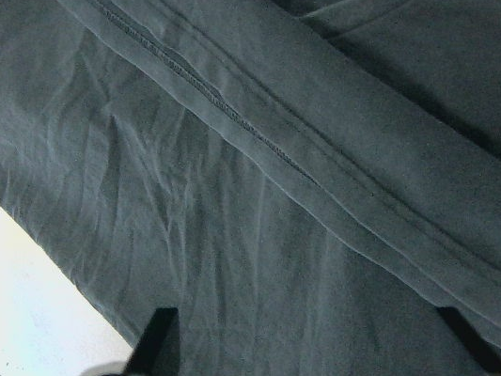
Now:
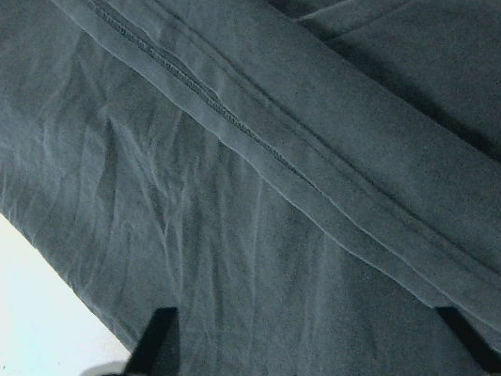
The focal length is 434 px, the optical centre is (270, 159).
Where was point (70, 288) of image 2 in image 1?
[74, 284]
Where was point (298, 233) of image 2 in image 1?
[301, 230]
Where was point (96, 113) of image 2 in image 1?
[99, 110]
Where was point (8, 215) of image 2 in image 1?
[12, 212]
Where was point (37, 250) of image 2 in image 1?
[40, 247]
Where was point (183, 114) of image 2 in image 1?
[186, 111]
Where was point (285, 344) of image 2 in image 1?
[287, 340]
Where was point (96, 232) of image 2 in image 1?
[99, 229]
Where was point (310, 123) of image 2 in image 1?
[313, 121]
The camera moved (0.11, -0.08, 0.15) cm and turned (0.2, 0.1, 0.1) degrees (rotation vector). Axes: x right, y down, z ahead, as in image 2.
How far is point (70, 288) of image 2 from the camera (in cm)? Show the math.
Match in image 1: (74, 284)
Lens distortion: small
Corrected for the turn = (74, 284) rotated by (-0.2, -0.1, -0.1) degrees = (73, 286)
Parallax in x = 73 - 70 = 3 px, too small to triangulate
Depth by eye ≈ 35.0 cm
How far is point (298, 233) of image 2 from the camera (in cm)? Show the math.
Match in image 1: (301, 230)
Lens distortion: small
Corrected for the turn = (301, 230) rotated by (-0.2, -0.1, -0.1) degrees = (300, 231)
Parallax in x = 300 - 298 = 2 px, too small to triangulate
Depth by eye ≈ 24.2 cm
